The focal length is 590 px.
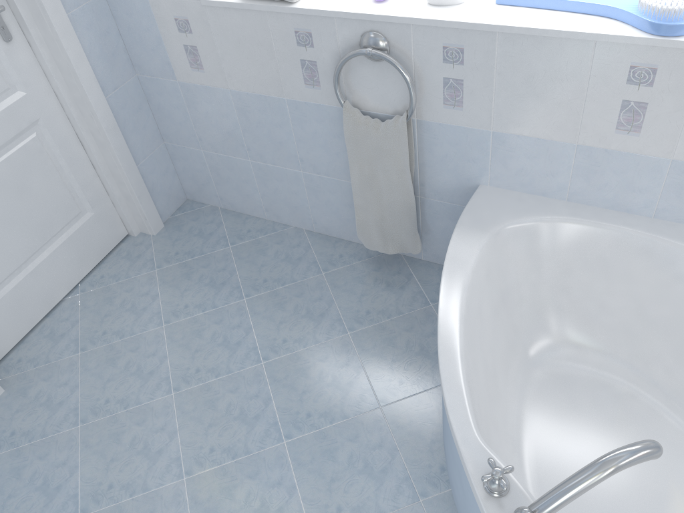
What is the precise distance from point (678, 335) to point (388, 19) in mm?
1276

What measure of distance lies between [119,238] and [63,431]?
37.6 inches

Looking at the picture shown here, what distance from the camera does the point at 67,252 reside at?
2.48m

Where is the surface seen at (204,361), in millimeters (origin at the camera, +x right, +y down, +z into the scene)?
(-508, 390, 2193)

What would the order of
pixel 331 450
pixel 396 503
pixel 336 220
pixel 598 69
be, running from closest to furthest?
1. pixel 598 69
2. pixel 396 503
3. pixel 331 450
4. pixel 336 220

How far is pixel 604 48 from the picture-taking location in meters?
1.52

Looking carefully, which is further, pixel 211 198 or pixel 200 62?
pixel 211 198

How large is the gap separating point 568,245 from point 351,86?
0.87 m

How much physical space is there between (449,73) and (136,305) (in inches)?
60.5

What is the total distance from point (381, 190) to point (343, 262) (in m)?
0.43

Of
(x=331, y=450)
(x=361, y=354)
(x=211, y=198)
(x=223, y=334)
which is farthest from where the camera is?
(x=211, y=198)

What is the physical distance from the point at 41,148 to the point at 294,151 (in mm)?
960

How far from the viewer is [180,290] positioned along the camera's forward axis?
8.09 ft

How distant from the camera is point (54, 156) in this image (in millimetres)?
2322

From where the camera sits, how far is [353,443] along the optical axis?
1890 mm

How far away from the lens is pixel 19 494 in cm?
191

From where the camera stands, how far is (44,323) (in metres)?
2.43

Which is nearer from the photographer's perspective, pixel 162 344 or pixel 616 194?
pixel 616 194

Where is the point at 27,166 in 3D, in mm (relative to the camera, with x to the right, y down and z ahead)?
(-1180, -337, 2225)

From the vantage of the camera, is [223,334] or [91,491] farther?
[223,334]

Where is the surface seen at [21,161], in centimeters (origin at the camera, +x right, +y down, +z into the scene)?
(-119, -35, 220)

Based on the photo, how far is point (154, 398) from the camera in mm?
2108

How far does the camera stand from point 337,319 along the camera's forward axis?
225cm
